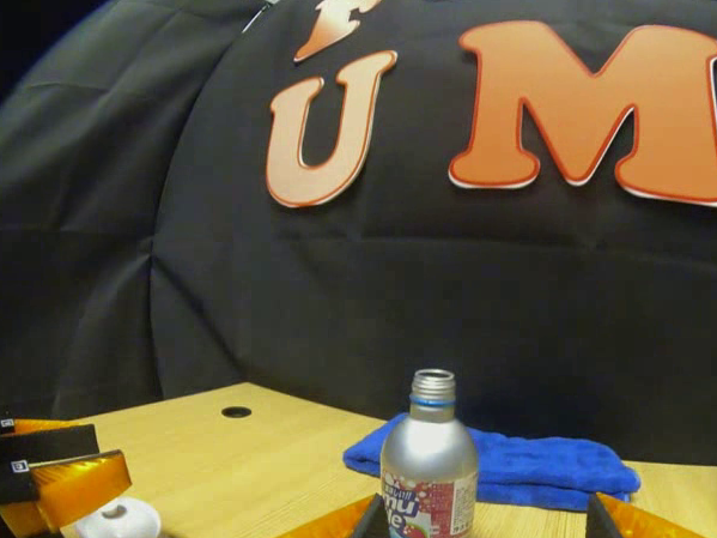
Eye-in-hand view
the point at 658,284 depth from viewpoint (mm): 331
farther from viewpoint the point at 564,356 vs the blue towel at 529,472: point at 564,356
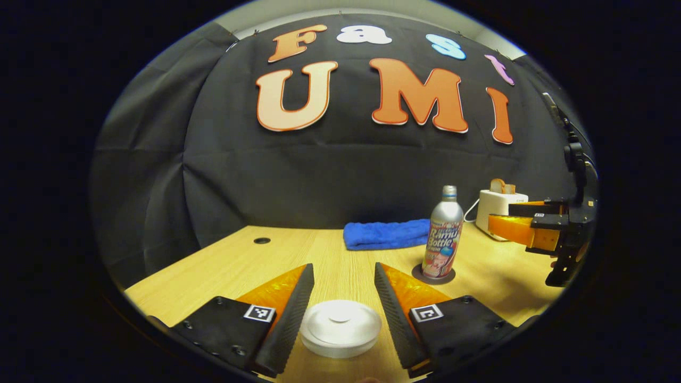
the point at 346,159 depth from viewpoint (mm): 541
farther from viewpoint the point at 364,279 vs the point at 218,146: point at 218,146
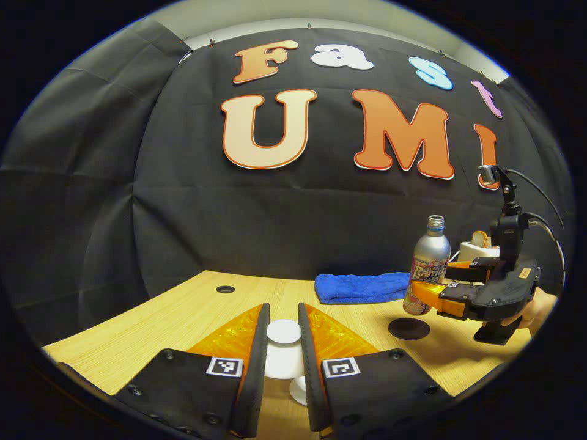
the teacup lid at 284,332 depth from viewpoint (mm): 102
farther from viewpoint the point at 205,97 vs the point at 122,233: point at 205,97
